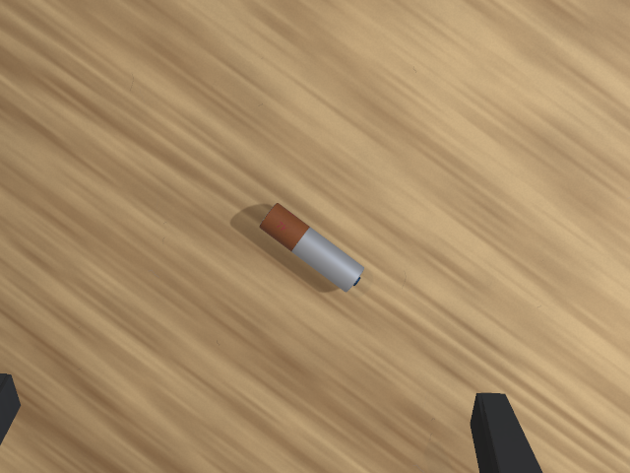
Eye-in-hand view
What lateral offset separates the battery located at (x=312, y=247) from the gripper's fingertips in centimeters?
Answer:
Right by 0.7 cm.
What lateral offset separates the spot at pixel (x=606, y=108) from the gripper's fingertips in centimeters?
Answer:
Right by 13.4 cm.
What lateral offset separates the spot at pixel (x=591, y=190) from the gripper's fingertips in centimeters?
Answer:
Right by 13.0 cm.
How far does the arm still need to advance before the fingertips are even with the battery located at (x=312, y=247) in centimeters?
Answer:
17.0 cm.
